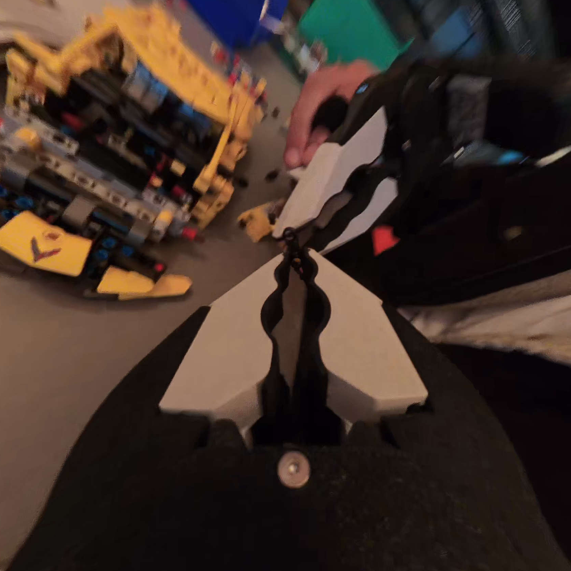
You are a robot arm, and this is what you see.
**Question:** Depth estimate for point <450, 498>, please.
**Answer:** 4.6 centimetres

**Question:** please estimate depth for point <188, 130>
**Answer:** 18.6 centimetres

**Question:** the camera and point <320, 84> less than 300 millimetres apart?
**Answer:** Yes

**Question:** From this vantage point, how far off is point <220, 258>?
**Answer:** 21.2 centimetres

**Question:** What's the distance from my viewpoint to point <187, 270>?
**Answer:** 18.7 centimetres

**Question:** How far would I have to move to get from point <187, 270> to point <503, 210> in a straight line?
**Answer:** 36.1 centimetres

